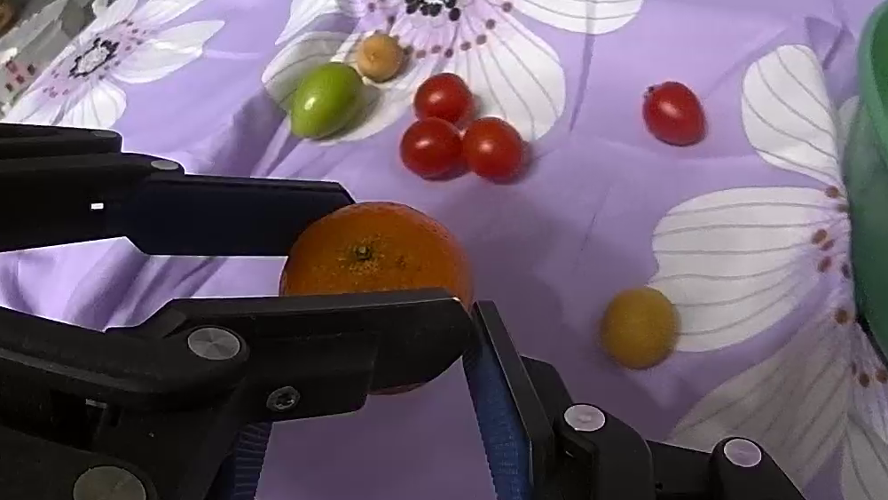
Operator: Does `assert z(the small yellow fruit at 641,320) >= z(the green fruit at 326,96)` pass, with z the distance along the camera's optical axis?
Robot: no
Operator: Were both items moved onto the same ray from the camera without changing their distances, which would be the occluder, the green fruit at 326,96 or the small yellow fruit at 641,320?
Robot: the small yellow fruit
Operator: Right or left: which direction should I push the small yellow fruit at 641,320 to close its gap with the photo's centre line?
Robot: left
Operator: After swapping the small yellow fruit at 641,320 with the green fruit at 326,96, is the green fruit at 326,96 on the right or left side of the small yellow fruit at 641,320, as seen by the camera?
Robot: right
